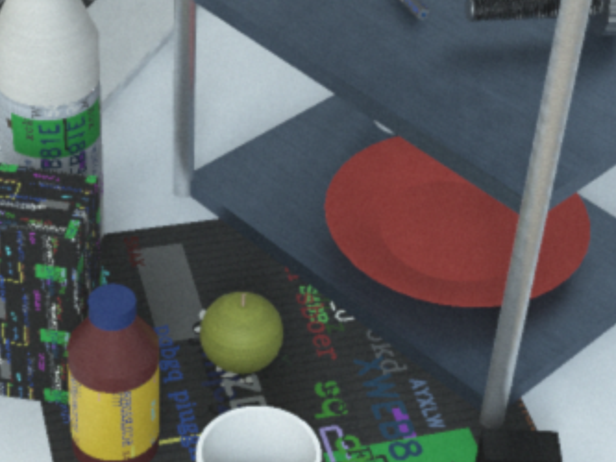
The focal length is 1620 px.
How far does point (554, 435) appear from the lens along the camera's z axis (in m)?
1.10

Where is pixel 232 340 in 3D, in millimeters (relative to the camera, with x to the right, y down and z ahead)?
(-54, 78, 1146)

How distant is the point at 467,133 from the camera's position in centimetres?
107.7

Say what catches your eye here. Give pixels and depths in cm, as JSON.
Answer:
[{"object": "bottle", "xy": [47, 52], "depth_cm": 113.6}, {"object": "bolt", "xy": [544, 6], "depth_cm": 114.7}]

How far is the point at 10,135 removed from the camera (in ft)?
3.91

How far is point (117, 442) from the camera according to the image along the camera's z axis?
1.08 m

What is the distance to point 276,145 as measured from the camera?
1.36m

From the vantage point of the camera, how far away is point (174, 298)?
1238 millimetres

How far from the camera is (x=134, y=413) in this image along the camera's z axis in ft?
3.51

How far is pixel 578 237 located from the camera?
4.158ft

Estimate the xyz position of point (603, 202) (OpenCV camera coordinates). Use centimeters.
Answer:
(25.0, -2.4, 135.7)
